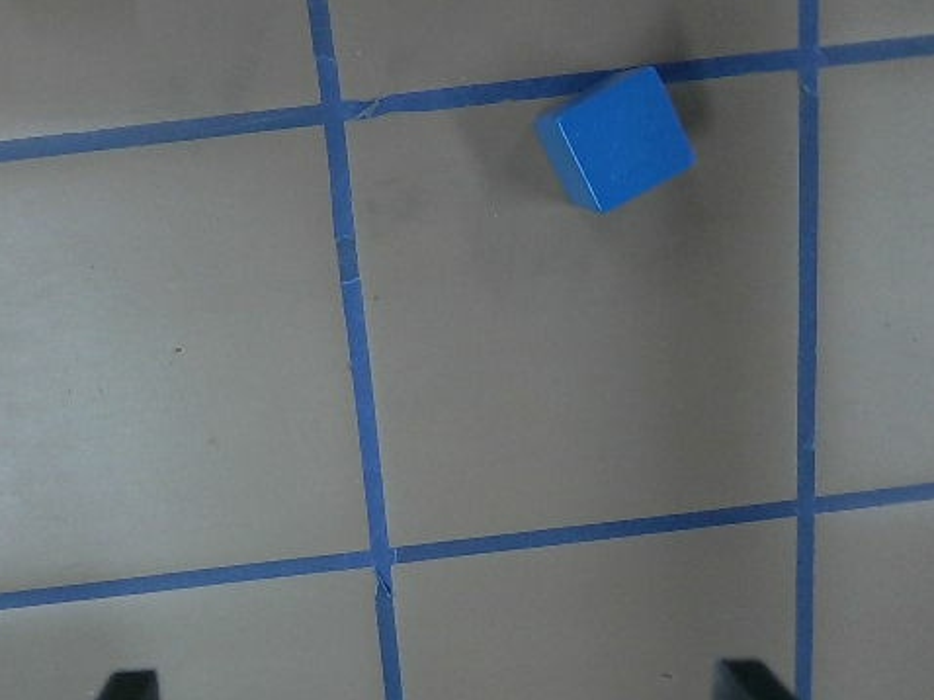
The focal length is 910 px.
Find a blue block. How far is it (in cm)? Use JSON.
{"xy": [618, 141], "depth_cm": 40.4}
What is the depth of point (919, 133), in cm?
45.9
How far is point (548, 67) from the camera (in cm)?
44.5
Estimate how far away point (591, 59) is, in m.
0.45
